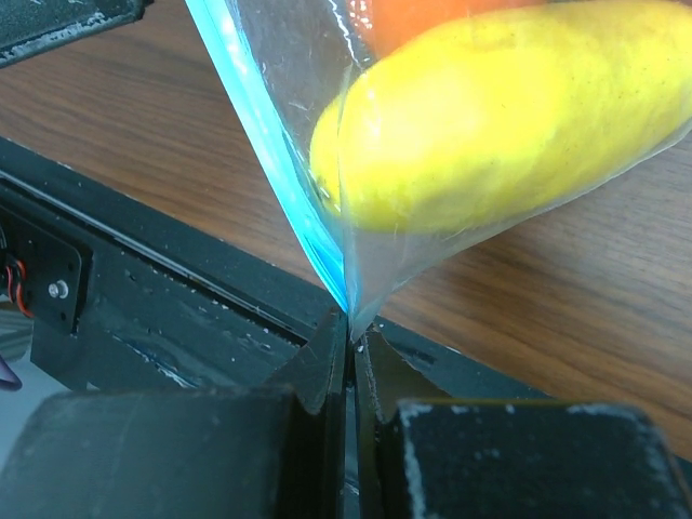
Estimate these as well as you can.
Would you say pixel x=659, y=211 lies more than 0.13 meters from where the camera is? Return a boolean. True
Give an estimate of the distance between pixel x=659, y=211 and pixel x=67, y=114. 0.358 meters.
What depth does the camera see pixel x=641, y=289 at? 0.176 meters.
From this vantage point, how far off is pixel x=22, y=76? 0.308 meters.
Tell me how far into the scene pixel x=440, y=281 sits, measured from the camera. 0.209 meters.
